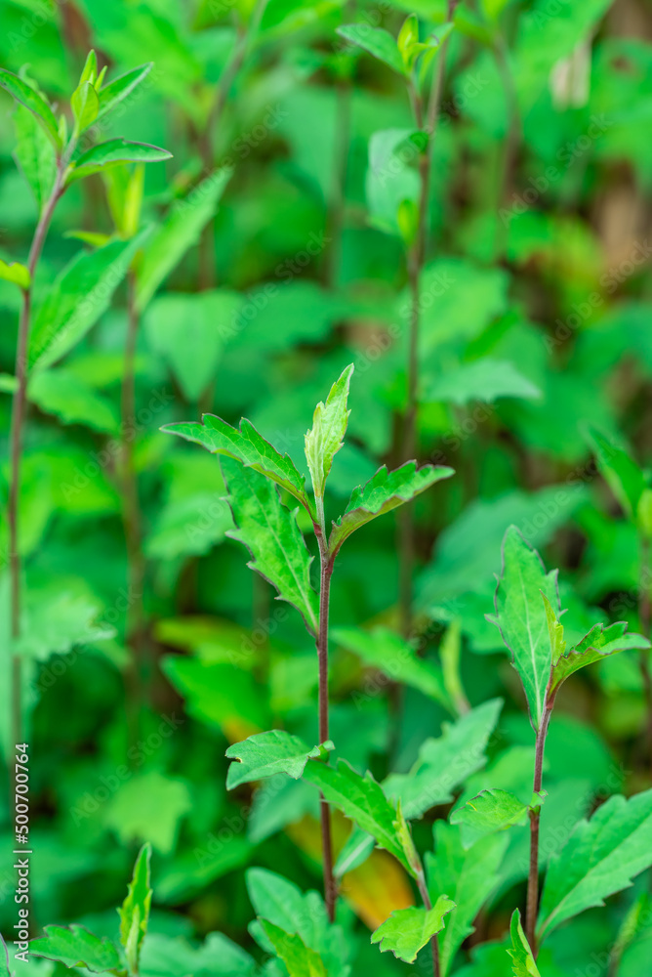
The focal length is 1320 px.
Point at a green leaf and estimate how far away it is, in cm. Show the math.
Pixel: (526, 617)
Endpoints: (514, 526), (538, 729)
Span in the image = √((538 − 514)² + (729 − 526)²) = 204 px
Actual span ≈ 6.9 cm
Distance = focal length × actual span ÷ span in the image = 1320 × 6.9 ÷ 204 = 44.6 cm
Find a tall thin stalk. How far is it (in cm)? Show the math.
Pixel: (413, 337)
Endpoints: (403, 635), (452, 0)
Span in the image = √((452 − 403)² + (635 − 0)²) = 637 px
Actual span ≈ 29.3 cm
Distance = focal length × actual span ÷ span in the image = 1320 × 29.3 ÷ 637 = 60.7 cm
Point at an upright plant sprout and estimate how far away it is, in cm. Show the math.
Pixel: (288, 540)
Endpoints: (331, 919), (343, 372)
Span in the image = √((343 − 331)² + (919 − 372)²) = 547 px
Actual span ≈ 17.5 cm
Distance = focal length × actual span ÷ span in the image = 1320 × 17.5 ÷ 547 = 42.2 cm
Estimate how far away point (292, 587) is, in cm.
44.3
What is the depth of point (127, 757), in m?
0.69
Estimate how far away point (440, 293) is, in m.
0.69
